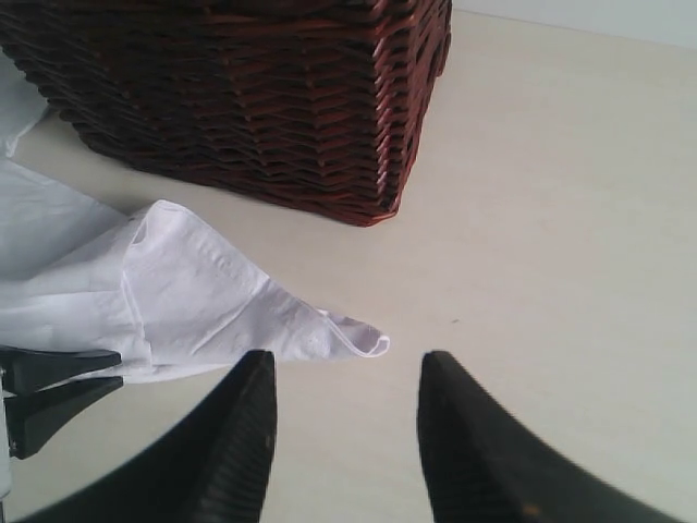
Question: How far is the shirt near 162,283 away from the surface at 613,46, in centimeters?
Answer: 44.3

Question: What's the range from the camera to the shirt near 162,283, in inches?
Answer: 16.5

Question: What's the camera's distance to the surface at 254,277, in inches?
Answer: 16.4

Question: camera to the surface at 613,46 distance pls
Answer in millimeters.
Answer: 489

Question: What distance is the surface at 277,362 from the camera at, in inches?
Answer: 15.3

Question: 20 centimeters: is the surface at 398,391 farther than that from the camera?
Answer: yes

